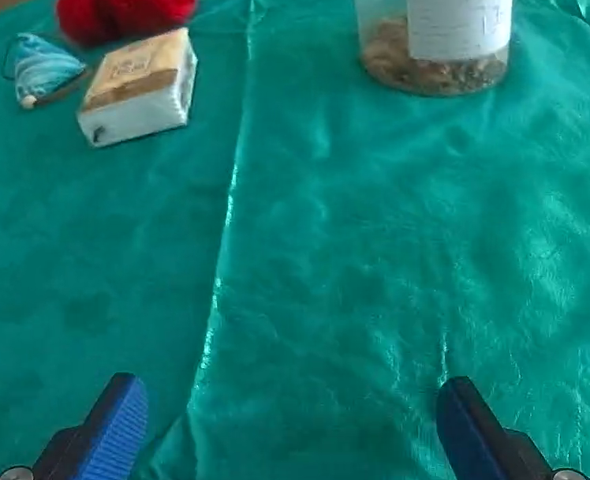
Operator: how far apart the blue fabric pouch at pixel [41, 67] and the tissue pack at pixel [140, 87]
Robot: About 0.122 meters.
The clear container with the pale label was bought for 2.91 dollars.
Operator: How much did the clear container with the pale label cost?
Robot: 2.91 dollars
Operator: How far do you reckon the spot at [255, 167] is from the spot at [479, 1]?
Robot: About 0.128 meters.
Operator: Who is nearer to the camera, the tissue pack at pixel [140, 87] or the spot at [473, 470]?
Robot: The spot at [473, 470].
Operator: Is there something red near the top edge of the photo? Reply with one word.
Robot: Yes
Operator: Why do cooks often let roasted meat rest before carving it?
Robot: Resting helps the meat hold on to more of its juices when it is cut.
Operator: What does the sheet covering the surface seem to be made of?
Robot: It seems to be made of a thin, slightly shiny plastic or vinyl.
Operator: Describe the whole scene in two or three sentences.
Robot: A wrinkled green cover is spread across a surface, with most of it left empty. Toward the back are a fuzzy red item, a small blue patterned item, a wrapped rectangular pack, and a clear container with a pale label and brownish contents. The two tips of a gripper reach in from the bottom corners.
